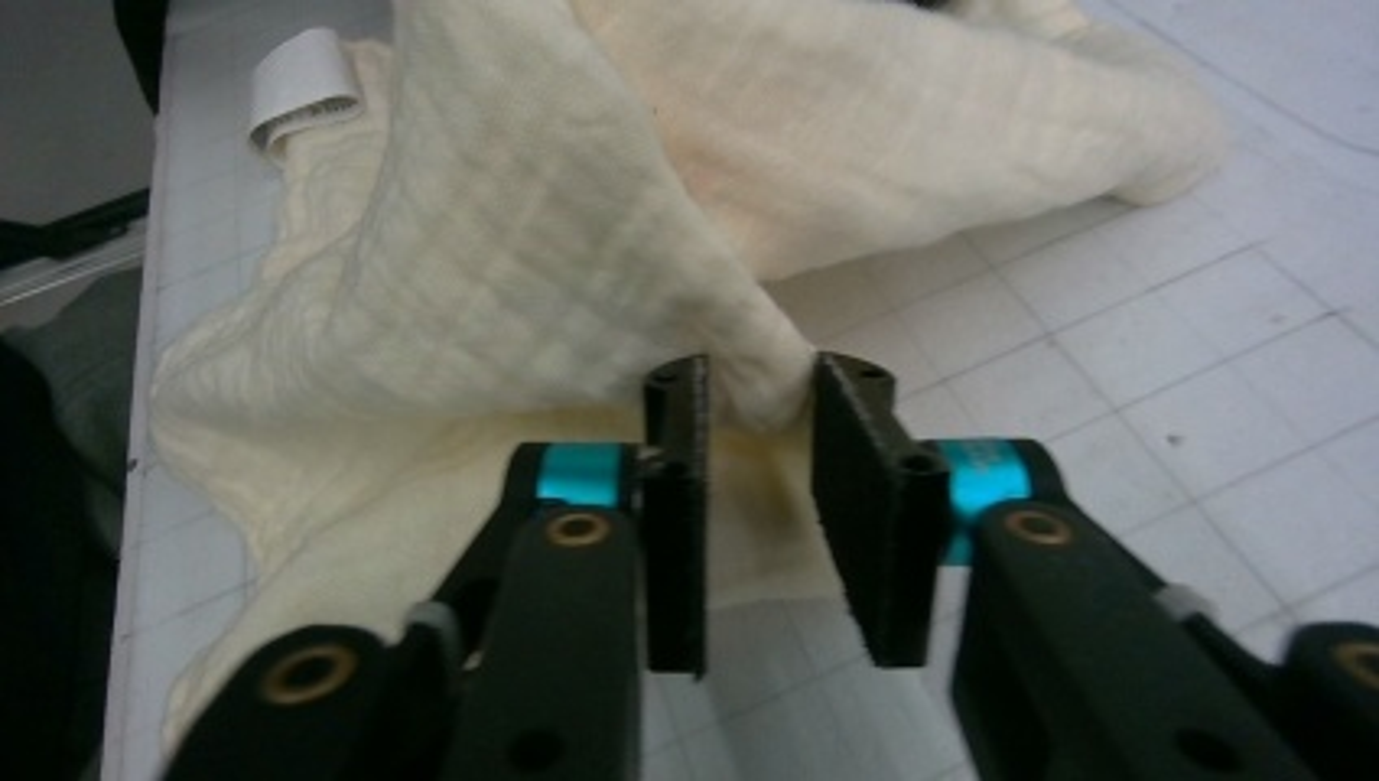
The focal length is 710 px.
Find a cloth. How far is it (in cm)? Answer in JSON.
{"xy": [609, 157], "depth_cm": 9.0}
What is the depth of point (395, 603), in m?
0.11
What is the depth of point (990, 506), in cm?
7.1
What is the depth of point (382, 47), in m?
0.23
